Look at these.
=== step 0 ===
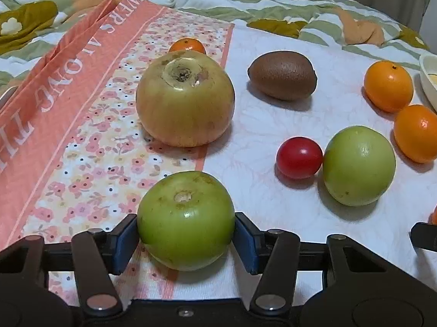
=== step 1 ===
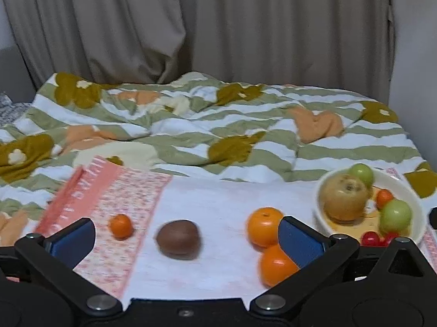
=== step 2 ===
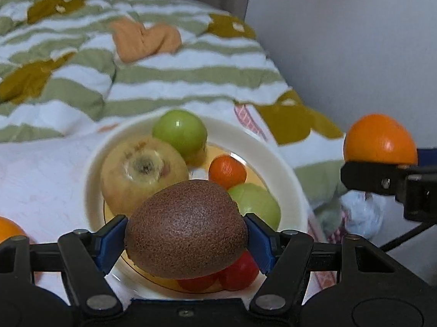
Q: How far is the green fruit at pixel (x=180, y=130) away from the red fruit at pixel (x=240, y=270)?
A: 13.1 cm.
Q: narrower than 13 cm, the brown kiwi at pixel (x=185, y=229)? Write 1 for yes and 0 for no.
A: 1
